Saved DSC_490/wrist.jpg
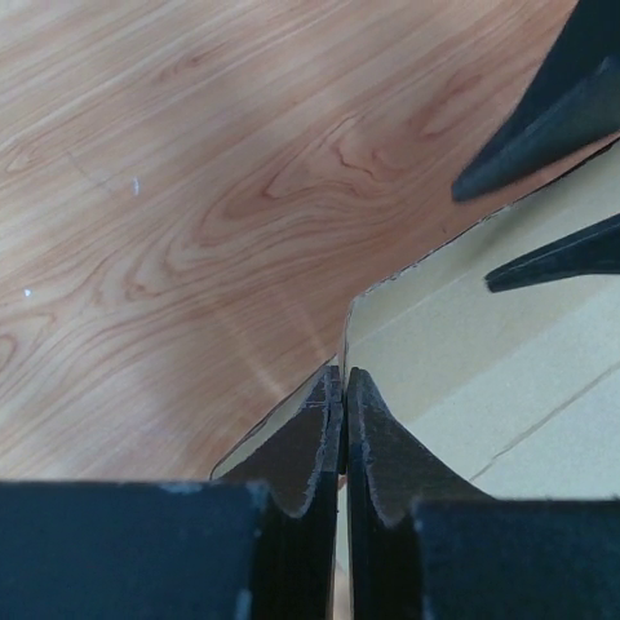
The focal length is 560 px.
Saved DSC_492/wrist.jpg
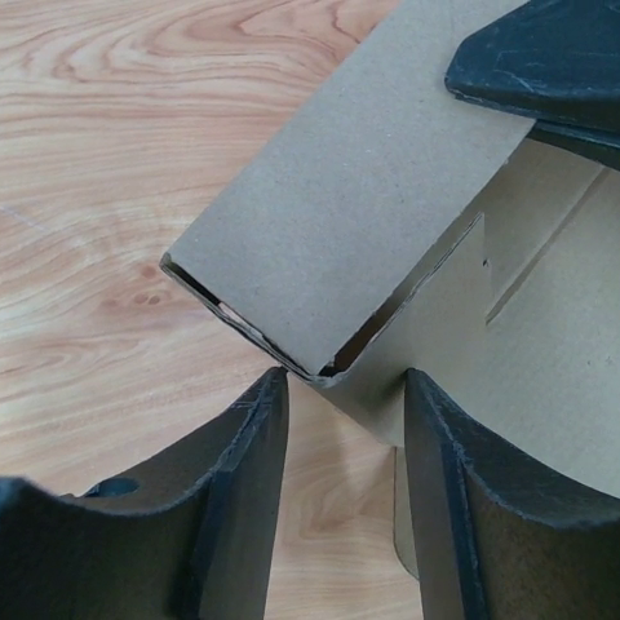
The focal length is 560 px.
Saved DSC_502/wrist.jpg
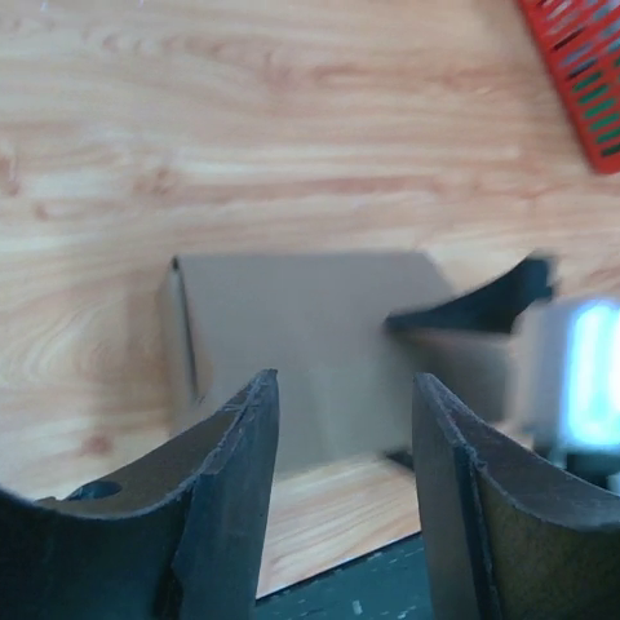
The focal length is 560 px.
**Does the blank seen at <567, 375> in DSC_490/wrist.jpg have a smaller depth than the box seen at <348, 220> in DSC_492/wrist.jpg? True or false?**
False.

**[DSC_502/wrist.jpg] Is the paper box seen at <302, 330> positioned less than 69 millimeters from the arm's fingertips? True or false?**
False.

